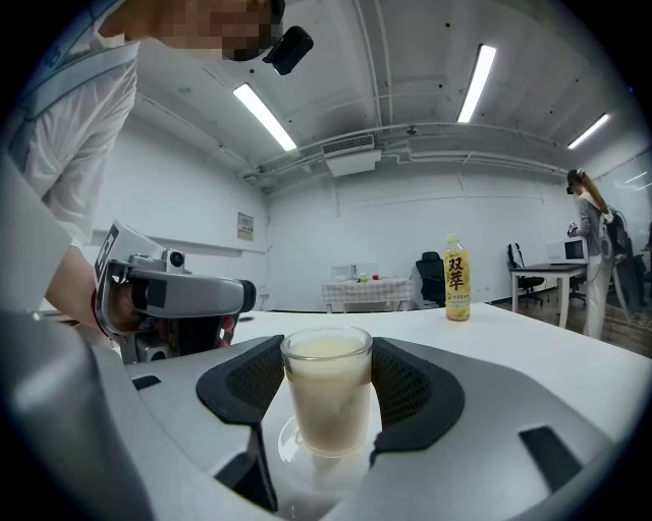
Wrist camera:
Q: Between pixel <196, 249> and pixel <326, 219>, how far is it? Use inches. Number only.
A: 95.5
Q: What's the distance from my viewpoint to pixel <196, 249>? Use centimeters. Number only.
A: 200.7
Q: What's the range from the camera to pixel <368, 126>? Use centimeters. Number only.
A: 219.0
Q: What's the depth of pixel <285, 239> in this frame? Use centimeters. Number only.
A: 337.9
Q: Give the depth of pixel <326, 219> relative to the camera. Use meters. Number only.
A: 3.098
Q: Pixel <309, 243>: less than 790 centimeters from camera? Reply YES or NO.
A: YES.
